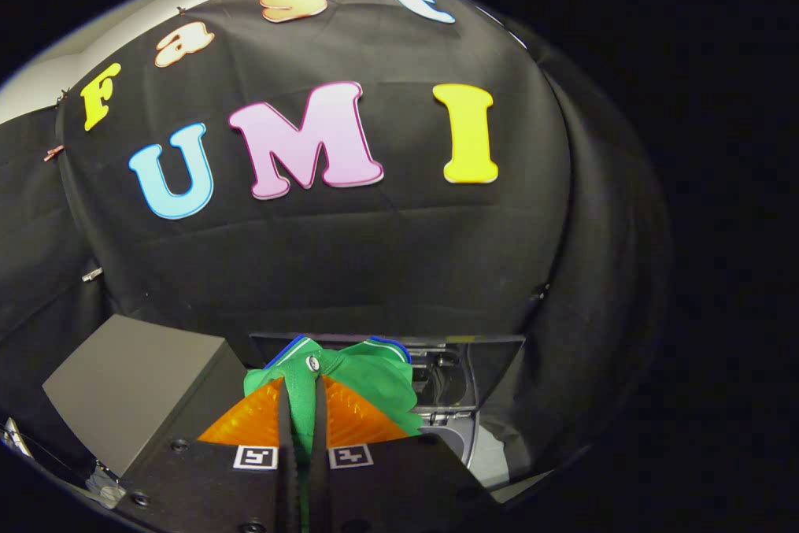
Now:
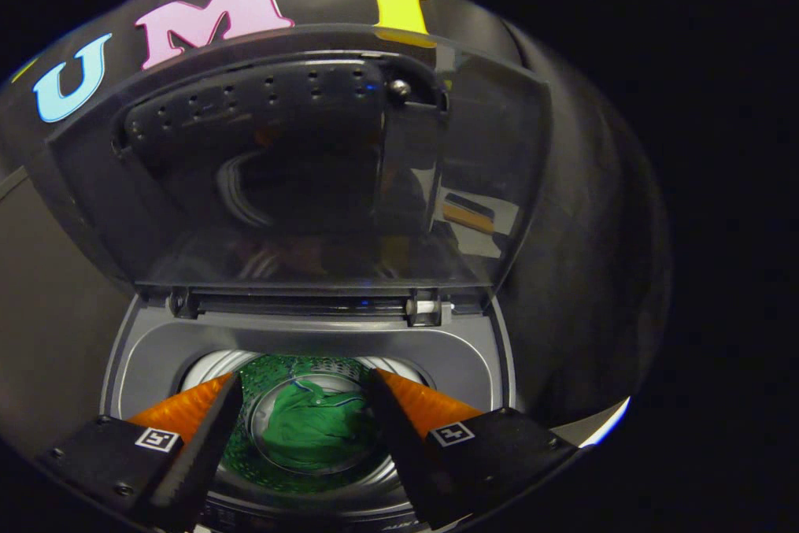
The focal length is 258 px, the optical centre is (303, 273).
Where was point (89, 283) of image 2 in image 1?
hidden
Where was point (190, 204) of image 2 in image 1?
hidden
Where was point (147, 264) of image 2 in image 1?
hidden
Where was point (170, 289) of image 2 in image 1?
hidden
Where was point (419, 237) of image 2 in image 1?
[446, 397]
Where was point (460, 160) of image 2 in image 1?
[466, 377]
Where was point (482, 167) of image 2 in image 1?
[477, 377]
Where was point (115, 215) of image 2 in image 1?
hidden
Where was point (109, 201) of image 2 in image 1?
hidden
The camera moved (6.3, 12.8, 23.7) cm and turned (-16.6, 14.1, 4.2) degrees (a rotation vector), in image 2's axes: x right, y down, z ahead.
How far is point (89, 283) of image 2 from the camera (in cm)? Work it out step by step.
Match in image 1: hidden, so can't triangulate
Depth by eye ≈ 21.3 cm
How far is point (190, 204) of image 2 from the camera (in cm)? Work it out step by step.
Match in image 1: hidden, so can't triangulate
Depth by eye ≈ 15.6 cm
